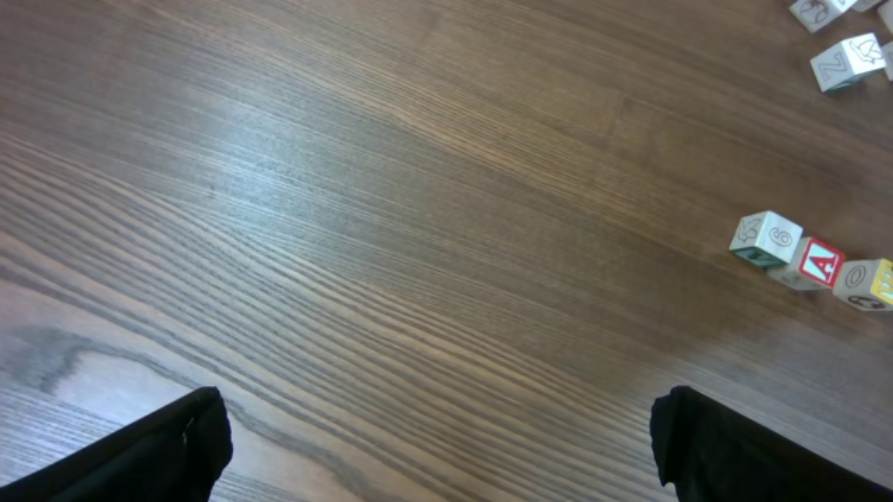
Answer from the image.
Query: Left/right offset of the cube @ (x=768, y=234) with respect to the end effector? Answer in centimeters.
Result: 23.4 to the right
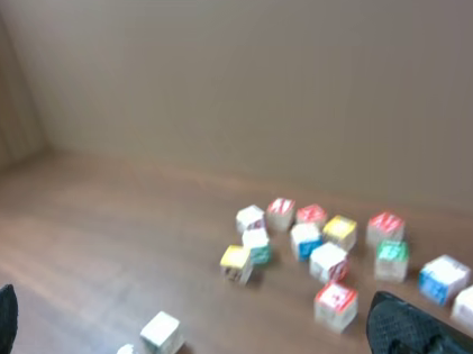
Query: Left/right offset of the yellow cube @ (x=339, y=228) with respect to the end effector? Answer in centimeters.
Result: 18.5 to the right
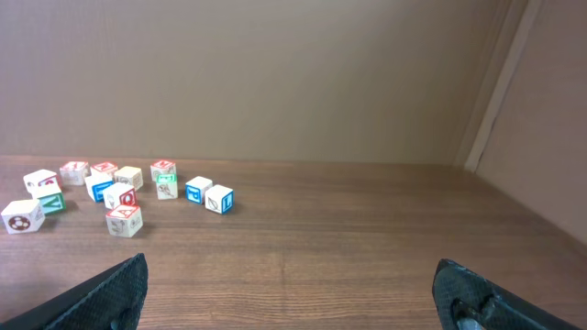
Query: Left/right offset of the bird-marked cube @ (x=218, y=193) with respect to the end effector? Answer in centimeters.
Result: 11.0 to the left
